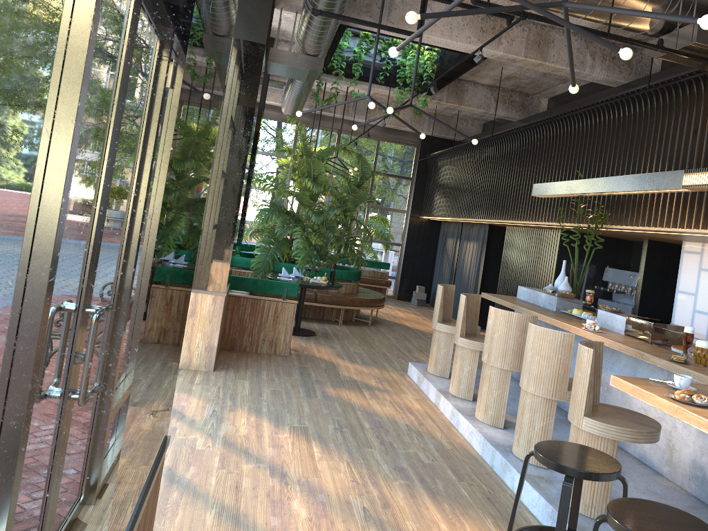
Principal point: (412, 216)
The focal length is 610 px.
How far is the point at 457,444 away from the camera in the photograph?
4.97 metres

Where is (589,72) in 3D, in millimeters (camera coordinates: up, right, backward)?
(1818, 2239, -7780)

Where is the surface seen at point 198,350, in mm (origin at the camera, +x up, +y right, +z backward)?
(-1312, -2083, -5987)

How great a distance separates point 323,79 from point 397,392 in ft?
19.4

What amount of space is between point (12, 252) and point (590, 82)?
9579 mm

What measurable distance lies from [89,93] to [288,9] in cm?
629

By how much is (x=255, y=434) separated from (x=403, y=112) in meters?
10.3

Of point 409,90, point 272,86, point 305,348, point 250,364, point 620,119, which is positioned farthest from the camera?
point 272,86

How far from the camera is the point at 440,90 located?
10.7 metres

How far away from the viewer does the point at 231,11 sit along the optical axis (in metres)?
2.07

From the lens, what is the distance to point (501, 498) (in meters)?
4.04

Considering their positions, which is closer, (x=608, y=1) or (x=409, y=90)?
(x=608, y=1)

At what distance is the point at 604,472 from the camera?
2786 mm

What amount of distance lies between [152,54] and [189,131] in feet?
0.92

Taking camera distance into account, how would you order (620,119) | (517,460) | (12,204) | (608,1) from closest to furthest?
(12,204), (517,460), (608,1), (620,119)

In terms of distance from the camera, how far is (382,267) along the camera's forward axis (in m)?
14.6

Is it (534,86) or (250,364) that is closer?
(250,364)

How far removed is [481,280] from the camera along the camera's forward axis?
39.1ft

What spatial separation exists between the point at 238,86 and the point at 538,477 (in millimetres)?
4412

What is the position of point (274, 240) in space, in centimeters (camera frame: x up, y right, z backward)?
(-41, -228, -1015)

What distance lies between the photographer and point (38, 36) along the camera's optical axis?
1194mm

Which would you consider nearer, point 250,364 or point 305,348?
point 250,364

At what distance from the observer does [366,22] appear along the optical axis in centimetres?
510
